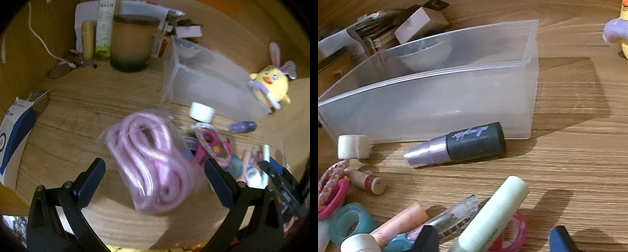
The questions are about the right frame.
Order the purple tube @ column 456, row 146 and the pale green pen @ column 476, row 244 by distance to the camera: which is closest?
The pale green pen
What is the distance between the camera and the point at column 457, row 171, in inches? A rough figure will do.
7 in
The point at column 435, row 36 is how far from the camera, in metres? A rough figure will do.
0.32 m
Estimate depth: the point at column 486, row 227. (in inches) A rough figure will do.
4 in
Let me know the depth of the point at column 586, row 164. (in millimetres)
158 mm
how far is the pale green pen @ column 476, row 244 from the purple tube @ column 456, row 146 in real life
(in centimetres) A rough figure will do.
9 cm
